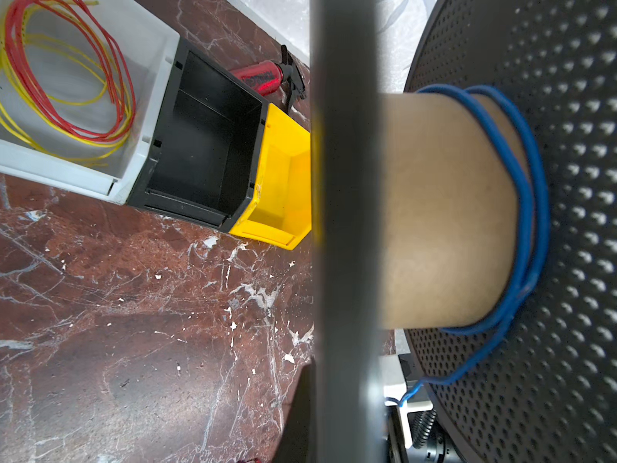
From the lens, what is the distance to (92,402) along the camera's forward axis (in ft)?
0.952

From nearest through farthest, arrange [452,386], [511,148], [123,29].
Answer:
[511,148] → [452,386] → [123,29]

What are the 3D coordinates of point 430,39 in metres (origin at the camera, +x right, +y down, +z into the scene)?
(0.060, -0.087, 0.121)

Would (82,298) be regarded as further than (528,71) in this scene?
Yes

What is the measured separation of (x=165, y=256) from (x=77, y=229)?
8.8 centimetres

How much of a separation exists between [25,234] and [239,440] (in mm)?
360

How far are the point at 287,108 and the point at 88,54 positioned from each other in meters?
0.287

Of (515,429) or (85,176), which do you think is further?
(85,176)

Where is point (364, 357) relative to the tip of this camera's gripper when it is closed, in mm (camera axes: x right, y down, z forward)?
(5, -29, -47)

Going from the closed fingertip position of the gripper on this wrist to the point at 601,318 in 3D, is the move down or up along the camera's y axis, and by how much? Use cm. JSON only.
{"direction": "up", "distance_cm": 3.2}

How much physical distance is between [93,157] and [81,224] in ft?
0.223

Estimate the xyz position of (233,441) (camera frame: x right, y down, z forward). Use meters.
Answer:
(-0.108, 0.289, 0.392)

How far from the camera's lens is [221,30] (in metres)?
0.421

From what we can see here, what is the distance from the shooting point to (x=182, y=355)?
1.157ft

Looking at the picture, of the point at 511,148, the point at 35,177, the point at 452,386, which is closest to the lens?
the point at 511,148

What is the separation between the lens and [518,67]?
0.248 feet

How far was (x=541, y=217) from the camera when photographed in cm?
6.6

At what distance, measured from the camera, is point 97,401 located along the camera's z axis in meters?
0.293

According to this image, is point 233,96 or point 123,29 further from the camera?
point 233,96

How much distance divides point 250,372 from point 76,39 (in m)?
0.440

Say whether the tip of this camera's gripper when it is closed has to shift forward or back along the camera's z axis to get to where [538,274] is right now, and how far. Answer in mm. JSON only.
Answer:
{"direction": "back", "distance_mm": 25}

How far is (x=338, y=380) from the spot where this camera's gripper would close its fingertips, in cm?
5.1

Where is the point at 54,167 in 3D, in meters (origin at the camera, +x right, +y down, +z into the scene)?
(-0.229, -0.055, 0.251)

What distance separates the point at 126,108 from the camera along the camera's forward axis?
31.5 centimetres

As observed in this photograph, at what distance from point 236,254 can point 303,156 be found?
7.94 inches

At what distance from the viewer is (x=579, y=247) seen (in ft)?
0.193

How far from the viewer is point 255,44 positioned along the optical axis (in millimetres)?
465
